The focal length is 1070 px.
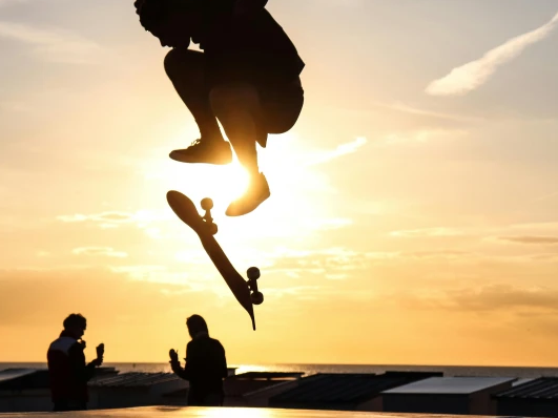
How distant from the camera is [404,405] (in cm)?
2327

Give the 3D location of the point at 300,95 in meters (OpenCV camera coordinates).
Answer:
(0.22, -1.20, 11.19)

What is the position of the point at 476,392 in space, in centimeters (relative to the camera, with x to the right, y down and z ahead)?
(428, 397, 2310)

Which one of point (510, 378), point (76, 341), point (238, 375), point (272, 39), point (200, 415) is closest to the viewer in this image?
point (200, 415)

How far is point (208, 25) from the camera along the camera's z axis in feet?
35.7

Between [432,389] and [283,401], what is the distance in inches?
137

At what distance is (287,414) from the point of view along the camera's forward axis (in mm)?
9403

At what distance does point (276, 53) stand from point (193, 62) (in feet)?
3.41

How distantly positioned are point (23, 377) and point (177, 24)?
64.4 feet

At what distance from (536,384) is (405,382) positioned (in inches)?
126

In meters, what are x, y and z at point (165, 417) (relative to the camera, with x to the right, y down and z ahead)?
(-0.93, 1.71, 8.80)

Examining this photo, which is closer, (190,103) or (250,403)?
(190,103)

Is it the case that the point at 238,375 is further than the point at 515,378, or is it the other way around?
the point at 238,375

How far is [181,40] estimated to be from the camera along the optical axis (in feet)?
36.4

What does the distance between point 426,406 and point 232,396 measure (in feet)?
20.5

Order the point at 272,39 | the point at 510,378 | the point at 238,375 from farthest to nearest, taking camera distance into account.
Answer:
the point at 238,375
the point at 510,378
the point at 272,39

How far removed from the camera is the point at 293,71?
11.0 metres

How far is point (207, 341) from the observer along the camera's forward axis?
42.2 ft

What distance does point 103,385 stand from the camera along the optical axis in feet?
88.4

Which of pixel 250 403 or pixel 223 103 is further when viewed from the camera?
pixel 250 403

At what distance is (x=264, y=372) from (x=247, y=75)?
21.7m

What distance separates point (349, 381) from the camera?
2684 cm

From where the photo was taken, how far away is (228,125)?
440 inches
